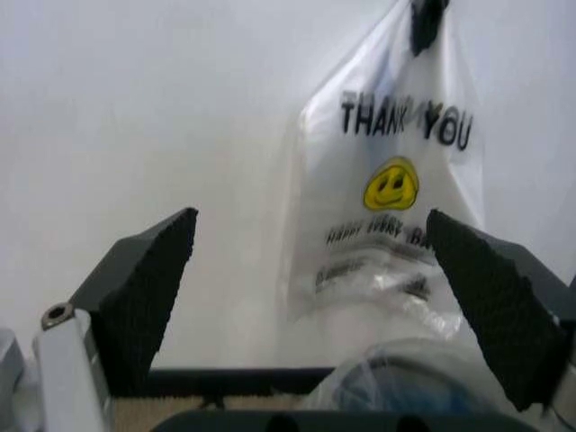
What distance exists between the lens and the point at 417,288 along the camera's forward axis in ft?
1.614

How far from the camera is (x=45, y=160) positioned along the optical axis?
379mm

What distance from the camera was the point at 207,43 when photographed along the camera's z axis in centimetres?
36.4

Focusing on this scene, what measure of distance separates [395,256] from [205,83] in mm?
364

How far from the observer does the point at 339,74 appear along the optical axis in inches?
14.85

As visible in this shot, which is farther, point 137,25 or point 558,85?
point 558,85

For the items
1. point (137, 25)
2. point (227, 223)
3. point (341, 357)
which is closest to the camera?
point (137, 25)

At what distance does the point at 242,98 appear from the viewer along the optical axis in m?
0.392

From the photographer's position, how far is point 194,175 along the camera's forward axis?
1.369 feet

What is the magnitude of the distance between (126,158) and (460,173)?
47.0cm

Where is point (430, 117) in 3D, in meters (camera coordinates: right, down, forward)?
(0.207, -0.107, 0.416)

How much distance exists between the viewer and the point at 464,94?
0.412m

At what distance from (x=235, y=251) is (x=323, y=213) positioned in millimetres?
152

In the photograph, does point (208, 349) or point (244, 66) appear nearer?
point (244, 66)

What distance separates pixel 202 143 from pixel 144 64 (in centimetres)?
10.0

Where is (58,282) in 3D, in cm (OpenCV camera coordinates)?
(-34.6, 7.4, 43.8)

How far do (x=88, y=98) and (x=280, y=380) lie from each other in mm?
478

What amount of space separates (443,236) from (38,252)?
0.520 m

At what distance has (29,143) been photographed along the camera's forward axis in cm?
36.9

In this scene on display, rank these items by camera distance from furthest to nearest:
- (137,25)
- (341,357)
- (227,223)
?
(341,357) → (227,223) → (137,25)

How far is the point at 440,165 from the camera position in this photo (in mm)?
420

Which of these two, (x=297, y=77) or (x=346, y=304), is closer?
(x=297, y=77)

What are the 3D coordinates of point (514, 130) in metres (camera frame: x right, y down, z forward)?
(0.377, -0.108, 0.477)
